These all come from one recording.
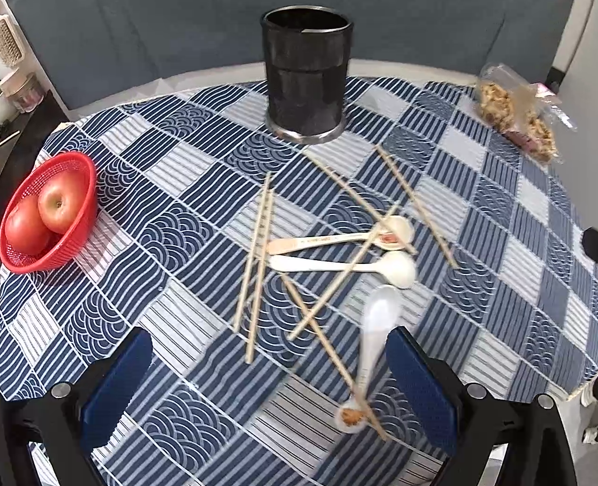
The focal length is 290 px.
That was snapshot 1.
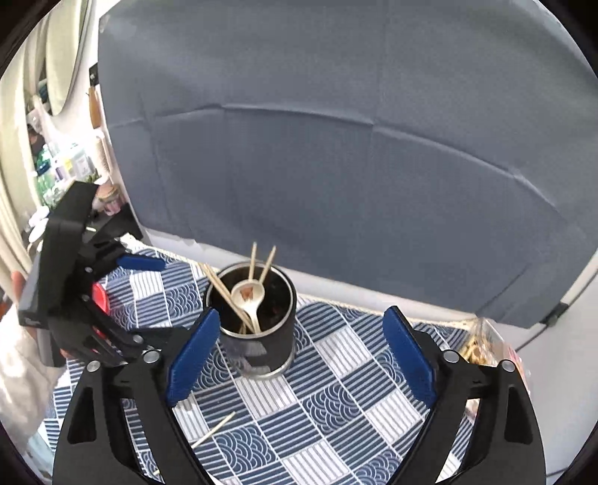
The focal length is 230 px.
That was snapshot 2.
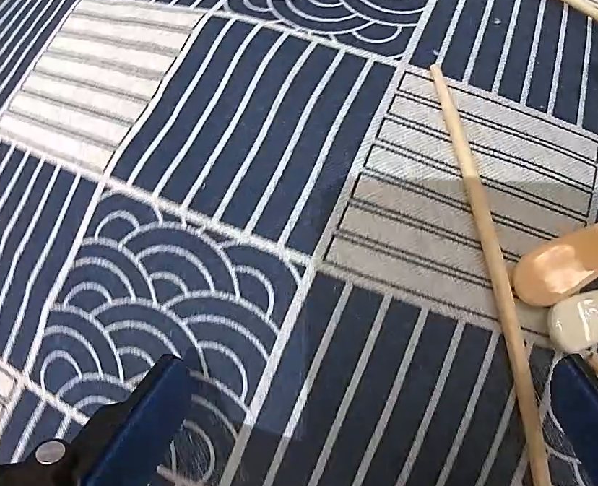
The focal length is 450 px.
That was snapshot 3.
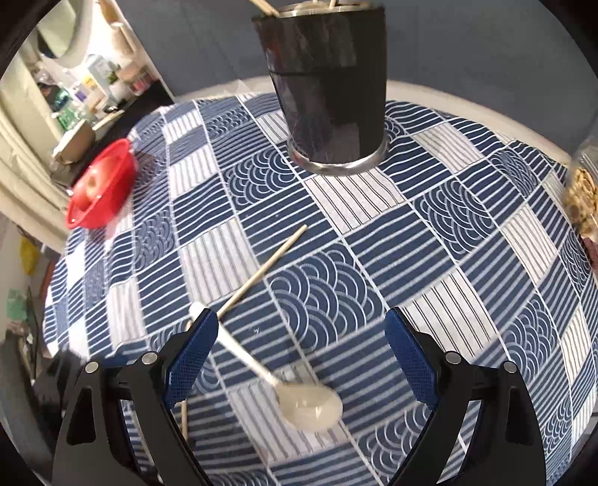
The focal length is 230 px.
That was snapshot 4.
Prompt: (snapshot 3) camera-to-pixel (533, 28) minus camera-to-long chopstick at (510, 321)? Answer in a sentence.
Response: Along the depth axis, pixel (533, 28) lies beyond the long chopstick at (510, 321) by 27 millimetres.

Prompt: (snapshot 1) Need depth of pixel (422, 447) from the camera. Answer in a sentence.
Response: From the lens, pixel (422, 447) is about 211 millimetres away.

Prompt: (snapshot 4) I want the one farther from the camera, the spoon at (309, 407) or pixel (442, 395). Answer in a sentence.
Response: Between the spoon at (309, 407) and pixel (442, 395), the more distant from the lens is the spoon at (309, 407).

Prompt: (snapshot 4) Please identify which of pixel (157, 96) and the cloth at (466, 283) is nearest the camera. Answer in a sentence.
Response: Between pixel (157, 96) and the cloth at (466, 283), the one that comes first in depth is the cloth at (466, 283).

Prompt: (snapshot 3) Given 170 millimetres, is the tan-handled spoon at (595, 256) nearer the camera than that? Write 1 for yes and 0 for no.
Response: 1

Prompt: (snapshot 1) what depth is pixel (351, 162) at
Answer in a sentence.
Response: The camera sees pixel (351, 162) at a depth of 358 millimetres.

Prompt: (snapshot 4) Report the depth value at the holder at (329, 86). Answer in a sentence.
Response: Looking through the camera, the holder at (329, 86) is about 137 millimetres away.

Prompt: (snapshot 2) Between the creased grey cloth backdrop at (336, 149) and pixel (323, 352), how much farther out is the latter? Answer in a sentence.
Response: Pixel (323, 352) is farther from the camera than the creased grey cloth backdrop at (336, 149) by 83 millimetres.

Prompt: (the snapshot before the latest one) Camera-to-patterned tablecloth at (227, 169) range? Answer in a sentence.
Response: The patterned tablecloth at (227, 169) appears at a camera distance of 134 millimetres.

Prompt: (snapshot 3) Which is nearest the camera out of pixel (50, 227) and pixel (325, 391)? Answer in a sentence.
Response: Of pixel (50, 227) and pixel (325, 391), the one in front from the camera's view is pixel (325, 391).

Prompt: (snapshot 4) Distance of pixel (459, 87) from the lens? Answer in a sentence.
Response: The range from the camera to pixel (459, 87) is 223 millimetres.

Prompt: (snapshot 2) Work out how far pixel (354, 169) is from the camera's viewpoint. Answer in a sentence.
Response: The scene depth at pixel (354, 169) is 285 millimetres.

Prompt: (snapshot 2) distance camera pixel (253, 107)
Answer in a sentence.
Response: The depth of pixel (253, 107) is 262 millimetres.

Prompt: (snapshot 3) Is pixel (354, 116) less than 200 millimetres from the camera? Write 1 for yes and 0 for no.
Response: 1

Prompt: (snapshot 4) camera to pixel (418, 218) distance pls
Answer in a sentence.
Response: Along the camera's viewing axis, pixel (418, 218) is 185 millimetres out.

